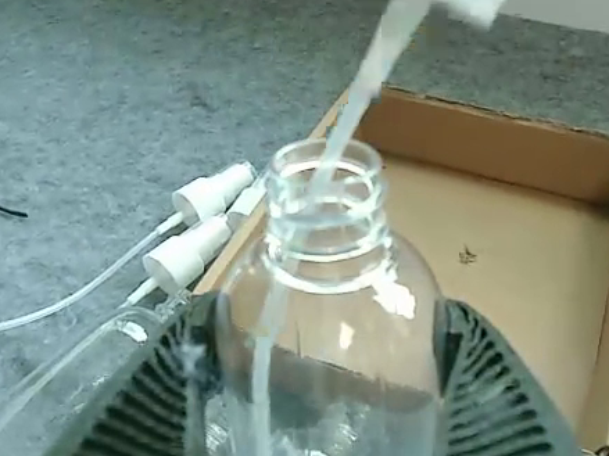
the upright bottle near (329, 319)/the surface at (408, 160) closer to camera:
upright bottle near (329, 319)
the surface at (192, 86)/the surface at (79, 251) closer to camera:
surface at (79, 251)
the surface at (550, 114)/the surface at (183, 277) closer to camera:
surface at (183, 277)
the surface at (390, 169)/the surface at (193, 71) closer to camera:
surface at (390, 169)
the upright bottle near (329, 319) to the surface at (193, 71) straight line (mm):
345
